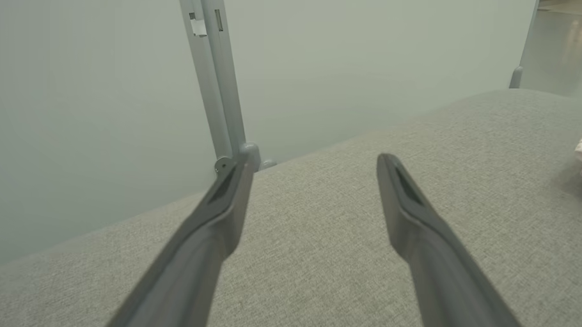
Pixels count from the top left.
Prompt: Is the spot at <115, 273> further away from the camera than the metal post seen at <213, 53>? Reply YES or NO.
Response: NO.

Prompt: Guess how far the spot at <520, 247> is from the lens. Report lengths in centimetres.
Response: 21.3 centimetres.

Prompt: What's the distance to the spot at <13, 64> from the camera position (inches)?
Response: It's about 16.0 inches away.

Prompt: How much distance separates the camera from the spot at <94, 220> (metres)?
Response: It's 0.552 metres away.

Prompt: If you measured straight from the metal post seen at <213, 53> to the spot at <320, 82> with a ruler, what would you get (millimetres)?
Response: It's about 235 millimetres.

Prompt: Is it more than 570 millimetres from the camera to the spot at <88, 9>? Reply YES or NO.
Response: NO.

